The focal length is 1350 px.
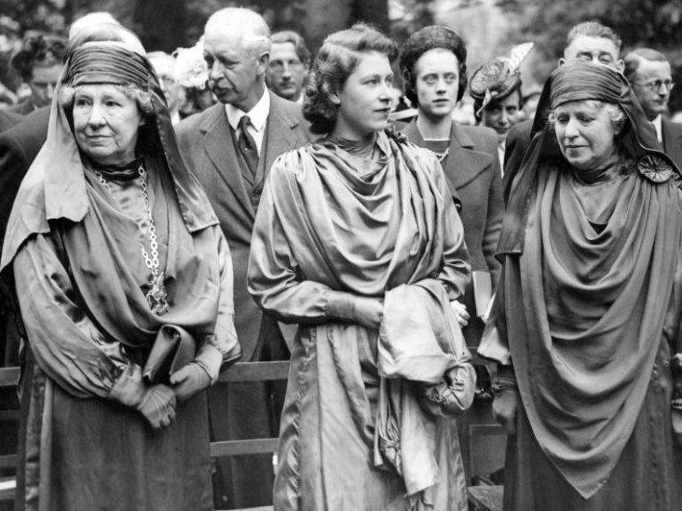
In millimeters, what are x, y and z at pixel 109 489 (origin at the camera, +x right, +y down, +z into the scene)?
(-851, 860, 5011)

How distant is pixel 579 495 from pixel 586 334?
0.64m

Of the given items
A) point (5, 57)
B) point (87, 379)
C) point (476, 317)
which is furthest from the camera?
point (5, 57)

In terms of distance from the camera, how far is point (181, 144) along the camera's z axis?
266 inches

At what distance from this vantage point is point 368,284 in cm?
504

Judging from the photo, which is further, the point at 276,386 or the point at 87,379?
the point at 276,386

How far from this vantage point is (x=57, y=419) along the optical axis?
499 centimetres

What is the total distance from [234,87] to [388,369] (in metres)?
2.34

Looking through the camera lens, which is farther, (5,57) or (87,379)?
(5,57)

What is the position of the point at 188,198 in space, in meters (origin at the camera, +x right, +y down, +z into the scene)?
(-0.60, -0.22, 5.33)

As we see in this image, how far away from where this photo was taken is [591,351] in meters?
5.34

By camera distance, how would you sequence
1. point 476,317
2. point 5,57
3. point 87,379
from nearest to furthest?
point 87,379 < point 476,317 < point 5,57

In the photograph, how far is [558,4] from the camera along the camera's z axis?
2306 cm

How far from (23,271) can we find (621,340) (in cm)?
231

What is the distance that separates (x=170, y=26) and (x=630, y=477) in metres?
8.01

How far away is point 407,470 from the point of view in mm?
4874

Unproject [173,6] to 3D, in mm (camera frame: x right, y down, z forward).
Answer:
(-1509, -2254, 12274)

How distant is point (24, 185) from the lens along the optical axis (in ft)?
16.8

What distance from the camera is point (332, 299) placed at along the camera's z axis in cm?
500

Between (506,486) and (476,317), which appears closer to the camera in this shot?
(506,486)

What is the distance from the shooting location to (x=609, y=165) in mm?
5510

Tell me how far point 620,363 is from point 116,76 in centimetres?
225

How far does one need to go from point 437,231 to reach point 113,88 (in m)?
1.35
